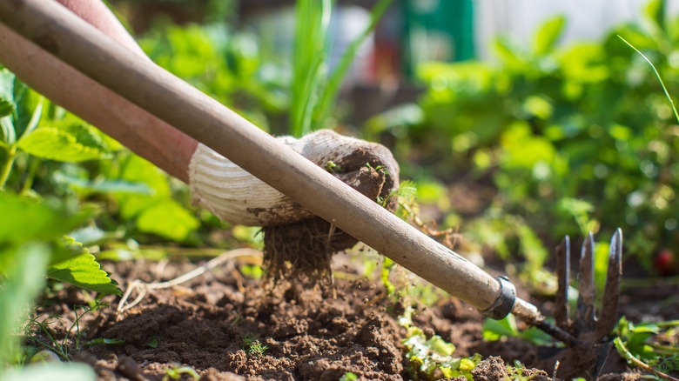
At what distance from the camera does the white knit glove appear in centimeters? Answer: 65.1 cm
depth of pixel <41, 33>
Report lengths in centimeters. Answer: 52.8 cm
need distance the serrated green leaf at <62, 145> to pixel <375, 153>
Report lengths in centimeters. Answer: 26.3 cm
